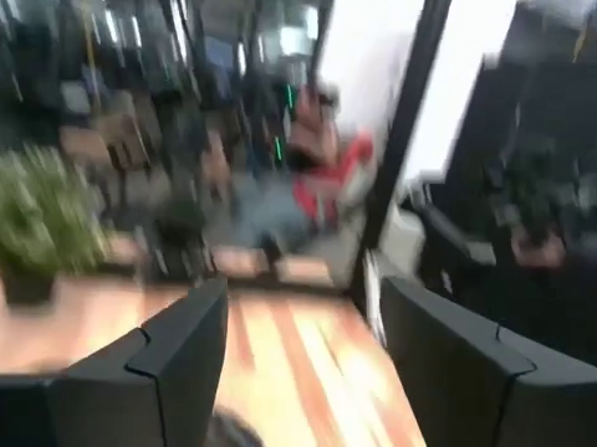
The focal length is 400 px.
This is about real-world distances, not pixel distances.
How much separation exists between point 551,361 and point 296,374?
544mm

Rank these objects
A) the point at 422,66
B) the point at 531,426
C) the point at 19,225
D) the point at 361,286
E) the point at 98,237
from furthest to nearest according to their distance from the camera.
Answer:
1. the point at 361,286
2. the point at 422,66
3. the point at 98,237
4. the point at 19,225
5. the point at 531,426

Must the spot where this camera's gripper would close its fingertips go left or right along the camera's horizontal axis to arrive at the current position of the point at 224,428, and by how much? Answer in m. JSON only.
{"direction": "left", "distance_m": 0.079}

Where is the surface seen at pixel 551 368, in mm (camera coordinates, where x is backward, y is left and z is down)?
(-62, -38, 22)

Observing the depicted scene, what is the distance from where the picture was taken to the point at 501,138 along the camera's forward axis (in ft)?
8.333

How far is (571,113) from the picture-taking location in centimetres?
207.0

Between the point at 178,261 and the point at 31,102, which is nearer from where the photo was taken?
the point at 178,261

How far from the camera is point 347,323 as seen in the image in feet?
2.452

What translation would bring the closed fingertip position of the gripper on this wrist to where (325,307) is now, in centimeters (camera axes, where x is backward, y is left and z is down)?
(-68.1, -4.8, 14.3)

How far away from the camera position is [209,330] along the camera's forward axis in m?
0.084

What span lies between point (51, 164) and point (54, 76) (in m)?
3.653

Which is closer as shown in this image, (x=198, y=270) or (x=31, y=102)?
(x=198, y=270)

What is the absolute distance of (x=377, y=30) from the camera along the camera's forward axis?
3831mm

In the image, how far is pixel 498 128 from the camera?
2.589 meters

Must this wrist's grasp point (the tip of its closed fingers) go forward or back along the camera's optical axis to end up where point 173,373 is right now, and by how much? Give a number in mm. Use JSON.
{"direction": "back", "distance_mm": 47}

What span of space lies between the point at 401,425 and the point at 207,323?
1.732 ft

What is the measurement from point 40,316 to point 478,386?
2.084ft

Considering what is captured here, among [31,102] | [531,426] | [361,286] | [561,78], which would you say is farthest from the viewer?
[31,102]

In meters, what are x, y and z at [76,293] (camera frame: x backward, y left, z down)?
(-0.625, 0.360, 0.114)

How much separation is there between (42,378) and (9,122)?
4376 mm

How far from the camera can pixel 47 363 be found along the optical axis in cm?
47.0

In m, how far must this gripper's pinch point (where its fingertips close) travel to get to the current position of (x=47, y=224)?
0.508

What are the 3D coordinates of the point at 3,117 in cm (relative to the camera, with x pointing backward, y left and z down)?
(-341.7, 265.2, -95.7)

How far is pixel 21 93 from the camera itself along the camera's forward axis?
134.07 inches

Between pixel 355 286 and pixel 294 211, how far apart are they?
5.615 ft

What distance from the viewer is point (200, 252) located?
75.4 centimetres

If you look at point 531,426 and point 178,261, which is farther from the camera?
point 178,261
